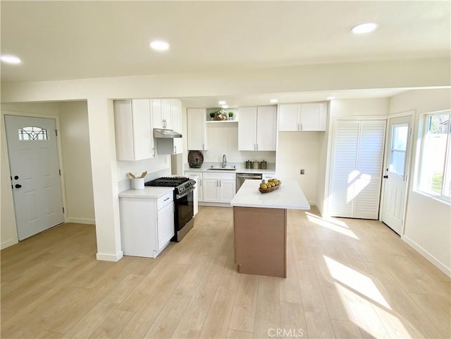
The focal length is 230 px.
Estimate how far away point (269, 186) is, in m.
3.136
